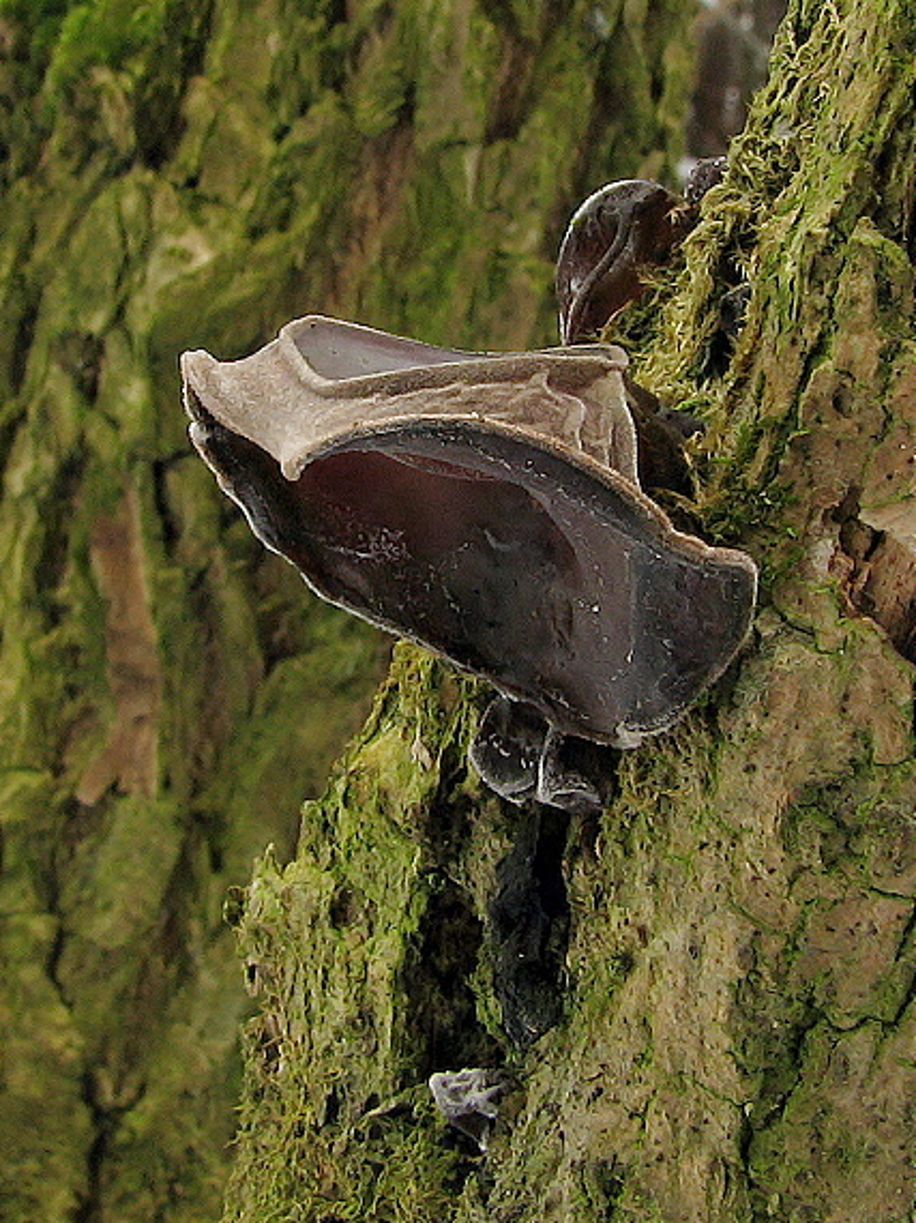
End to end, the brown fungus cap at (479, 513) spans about 6.5cm.
